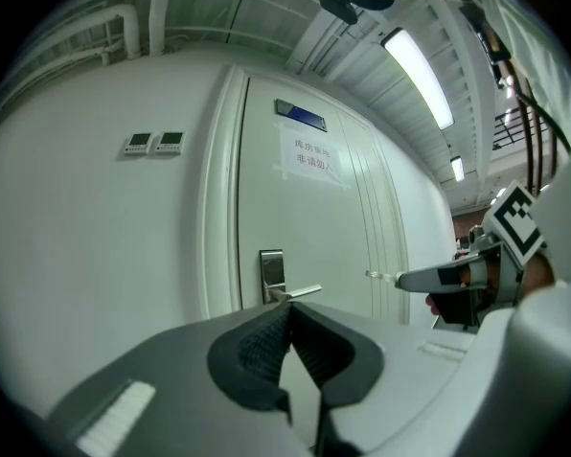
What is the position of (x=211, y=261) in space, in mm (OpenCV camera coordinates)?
(-183, 79, 331)

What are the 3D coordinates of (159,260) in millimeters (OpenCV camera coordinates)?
(-310, 75, 290)

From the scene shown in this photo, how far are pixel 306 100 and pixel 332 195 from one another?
1.954ft

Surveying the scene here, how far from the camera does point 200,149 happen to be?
0.379 m

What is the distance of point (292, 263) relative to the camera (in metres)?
0.432

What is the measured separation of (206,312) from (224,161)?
415mm

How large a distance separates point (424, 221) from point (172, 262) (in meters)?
1.723

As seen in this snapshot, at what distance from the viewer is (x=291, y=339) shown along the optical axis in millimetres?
94

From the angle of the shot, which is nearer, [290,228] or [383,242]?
[290,228]

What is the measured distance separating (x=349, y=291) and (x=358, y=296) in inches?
2.66

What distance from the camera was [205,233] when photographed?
0.335 m

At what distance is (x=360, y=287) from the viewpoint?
0.534 metres

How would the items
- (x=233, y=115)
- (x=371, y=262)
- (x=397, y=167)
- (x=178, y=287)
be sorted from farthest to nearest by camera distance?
(x=397, y=167)
(x=371, y=262)
(x=233, y=115)
(x=178, y=287)

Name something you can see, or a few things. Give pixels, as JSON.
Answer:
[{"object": "key", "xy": [381, 276]}]

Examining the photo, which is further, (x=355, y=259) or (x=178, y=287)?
(x=355, y=259)

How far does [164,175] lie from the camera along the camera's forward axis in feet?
1.078

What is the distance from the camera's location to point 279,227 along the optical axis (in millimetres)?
438

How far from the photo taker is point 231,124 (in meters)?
0.433
